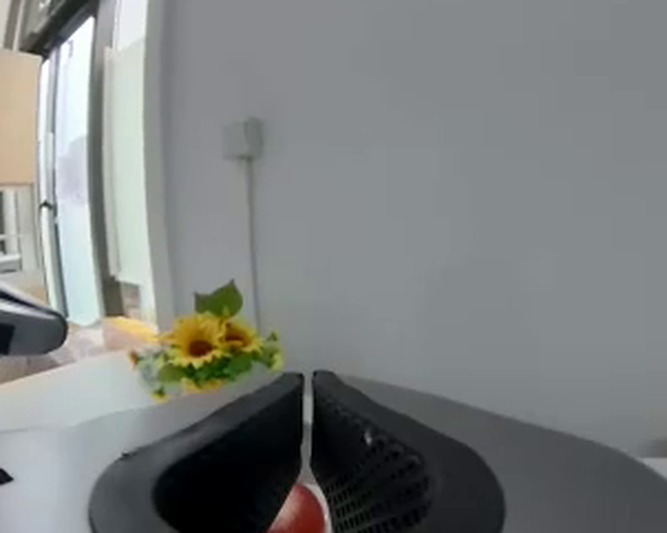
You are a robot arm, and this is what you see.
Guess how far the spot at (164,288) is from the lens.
86.6 centimetres

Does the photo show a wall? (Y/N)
Y

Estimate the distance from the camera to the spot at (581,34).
38.1 centimetres

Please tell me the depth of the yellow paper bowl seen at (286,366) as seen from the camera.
Not in this picture

